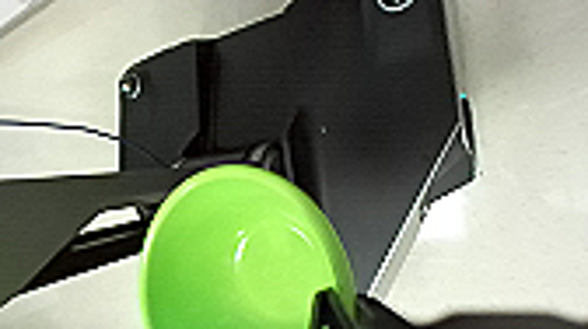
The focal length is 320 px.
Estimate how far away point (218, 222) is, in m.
0.189
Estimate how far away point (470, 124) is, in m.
0.417
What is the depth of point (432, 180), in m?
0.396
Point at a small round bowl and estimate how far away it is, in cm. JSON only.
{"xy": [246, 253], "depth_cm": 19.4}
